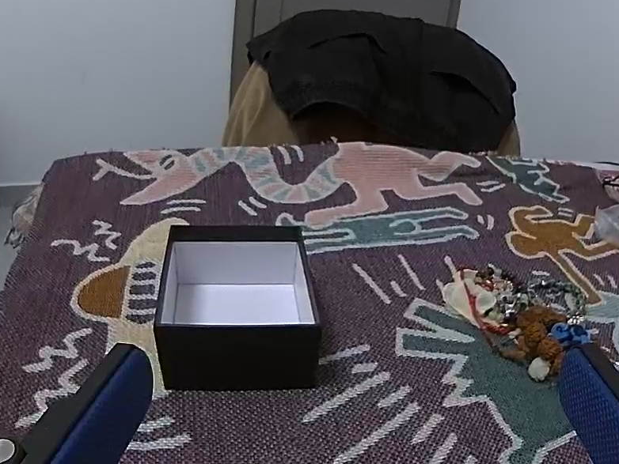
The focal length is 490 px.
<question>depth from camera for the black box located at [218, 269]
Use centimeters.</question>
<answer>38.3 cm</answer>
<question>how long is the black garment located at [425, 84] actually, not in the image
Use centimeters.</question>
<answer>48.7 cm</answer>
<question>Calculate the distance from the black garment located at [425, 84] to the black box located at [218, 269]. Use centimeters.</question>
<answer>56.2 cm</answer>
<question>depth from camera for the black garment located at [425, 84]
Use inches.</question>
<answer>32.4 in</answer>
